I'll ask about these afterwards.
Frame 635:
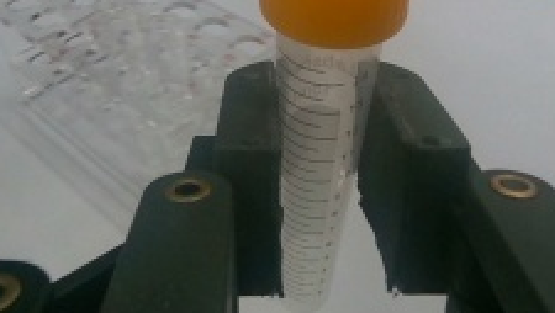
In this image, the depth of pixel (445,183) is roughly 8cm.
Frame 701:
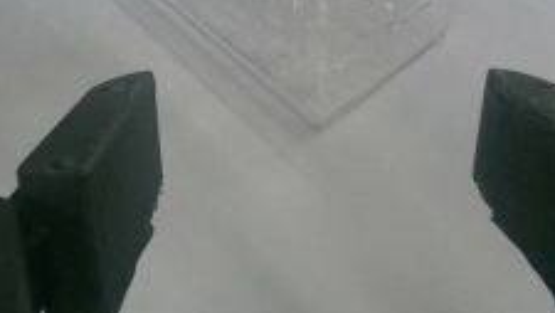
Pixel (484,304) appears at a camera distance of 18cm.
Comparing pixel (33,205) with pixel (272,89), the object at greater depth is pixel (272,89).
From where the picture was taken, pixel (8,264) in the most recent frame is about 6cm away.
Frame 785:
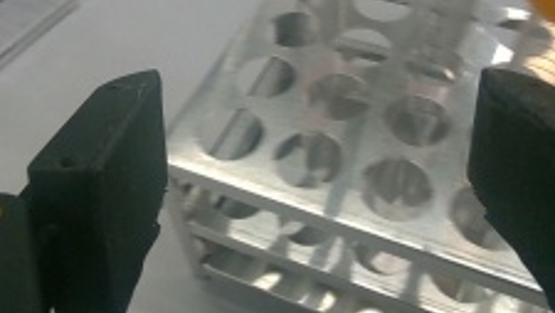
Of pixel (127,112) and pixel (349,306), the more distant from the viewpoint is pixel (349,306).
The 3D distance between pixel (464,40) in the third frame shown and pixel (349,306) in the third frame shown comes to 9cm.
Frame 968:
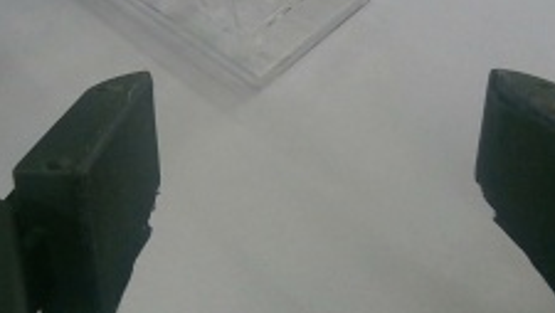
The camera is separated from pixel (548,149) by 8cm.
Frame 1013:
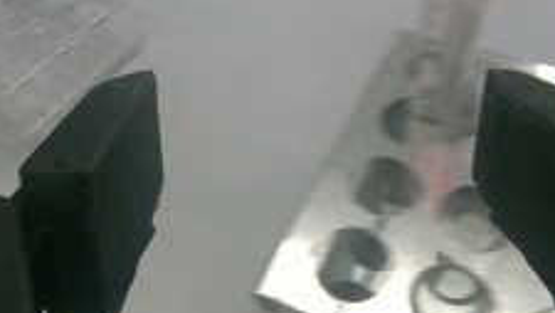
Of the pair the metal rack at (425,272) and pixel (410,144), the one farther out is pixel (410,144).
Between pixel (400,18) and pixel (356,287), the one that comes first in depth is pixel (356,287).
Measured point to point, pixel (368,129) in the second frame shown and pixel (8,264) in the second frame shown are 17cm apart.
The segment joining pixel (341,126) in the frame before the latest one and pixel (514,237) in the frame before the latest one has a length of 13cm.
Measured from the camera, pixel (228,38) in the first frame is 25cm away.
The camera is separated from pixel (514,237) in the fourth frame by 9cm.
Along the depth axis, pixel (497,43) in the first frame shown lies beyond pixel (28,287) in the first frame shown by 30cm.
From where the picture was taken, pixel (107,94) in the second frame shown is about 9cm away.
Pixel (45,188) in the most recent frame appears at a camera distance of 7cm.
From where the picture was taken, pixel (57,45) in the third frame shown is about 29cm away.
